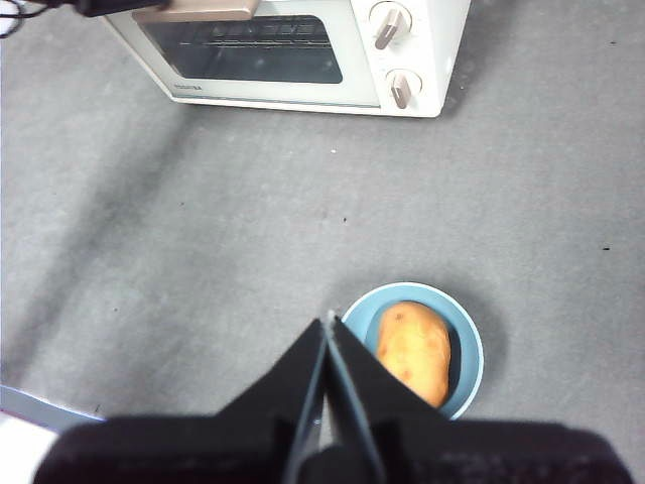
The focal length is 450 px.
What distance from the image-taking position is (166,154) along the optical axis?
0.615 meters

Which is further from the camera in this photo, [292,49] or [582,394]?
[292,49]

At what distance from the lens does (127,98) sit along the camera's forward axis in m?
0.688

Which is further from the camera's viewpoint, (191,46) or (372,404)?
(191,46)

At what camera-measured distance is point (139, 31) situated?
49.8 cm

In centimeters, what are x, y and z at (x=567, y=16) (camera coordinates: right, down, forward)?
(27.4, -25.9, 52.6)

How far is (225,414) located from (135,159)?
62.1 cm

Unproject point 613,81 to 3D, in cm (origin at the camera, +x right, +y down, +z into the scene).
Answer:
(29.5, -16.7, 47.6)

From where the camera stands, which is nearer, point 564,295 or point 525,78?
point 564,295

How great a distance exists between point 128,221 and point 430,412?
1.895ft

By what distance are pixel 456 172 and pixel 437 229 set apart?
68 mm

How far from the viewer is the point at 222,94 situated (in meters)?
0.570

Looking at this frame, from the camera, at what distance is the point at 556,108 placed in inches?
18.93

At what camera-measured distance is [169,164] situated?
60.7 cm

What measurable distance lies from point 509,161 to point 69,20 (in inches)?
32.35

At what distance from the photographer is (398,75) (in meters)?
0.439

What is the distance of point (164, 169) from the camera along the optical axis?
0.605 m
